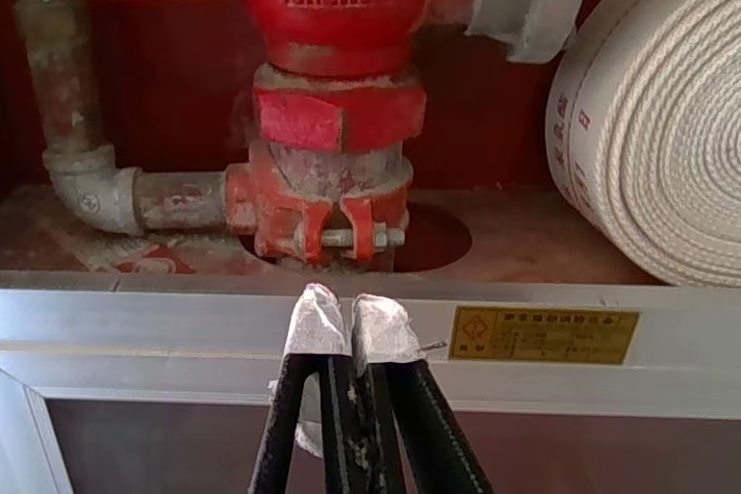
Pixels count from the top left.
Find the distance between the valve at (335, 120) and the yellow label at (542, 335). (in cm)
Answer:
The distance from the valve at (335, 120) to the yellow label at (542, 335) is 15.3 cm.
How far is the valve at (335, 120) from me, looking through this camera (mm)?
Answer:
The valve at (335, 120) sits 331 mm from the camera.
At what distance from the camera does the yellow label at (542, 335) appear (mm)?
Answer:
Measured from the camera, the yellow label at (542, 335) is 346 mm away.
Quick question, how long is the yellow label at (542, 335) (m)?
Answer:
At its longest, the yellow label at (542, 335) measures roughly 0.093 m.
